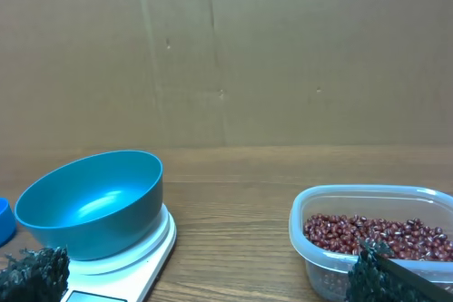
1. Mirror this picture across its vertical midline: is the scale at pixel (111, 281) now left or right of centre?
right
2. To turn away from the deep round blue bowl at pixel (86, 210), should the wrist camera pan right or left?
right
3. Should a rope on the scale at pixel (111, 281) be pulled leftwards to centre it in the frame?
no
